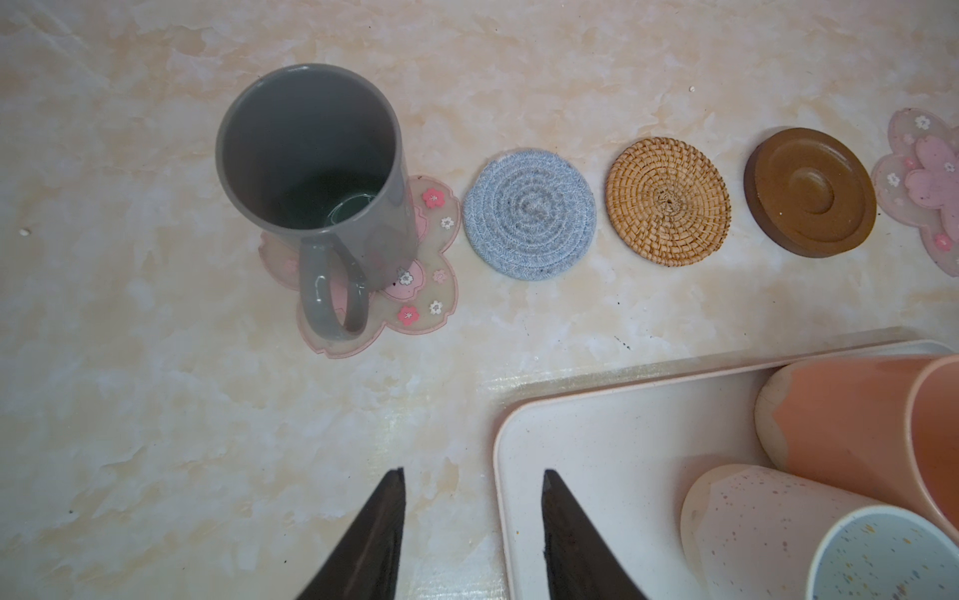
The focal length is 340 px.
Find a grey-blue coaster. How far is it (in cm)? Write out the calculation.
Pixel: (530, 213)
Endpoints: (480, 171), (580, 259)
Span in the image = √((580 − 480)² + (259 − 171)²) = 133 px
True span ≈ 10.5 cm
Depth = focal length × true span / span in the image = 340 × 10.5 / 133 = 26.8 cm
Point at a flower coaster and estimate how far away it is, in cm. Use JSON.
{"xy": [415, 290], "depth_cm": 25.7}
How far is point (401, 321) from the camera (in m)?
0.252
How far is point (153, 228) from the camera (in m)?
0.253
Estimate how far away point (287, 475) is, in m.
0.226
